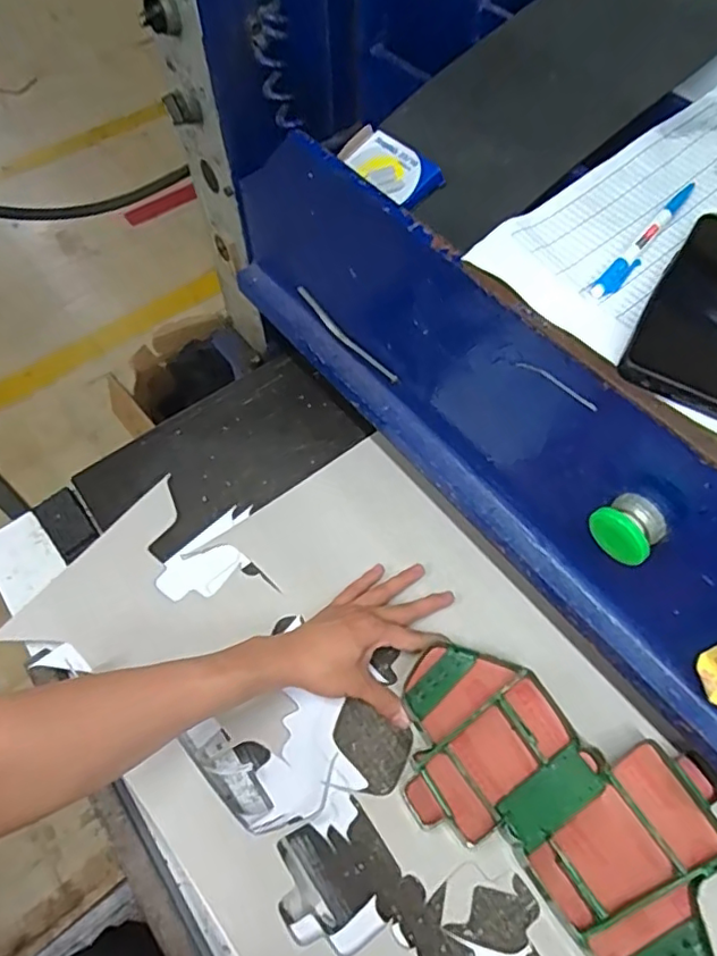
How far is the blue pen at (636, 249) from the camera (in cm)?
41.2
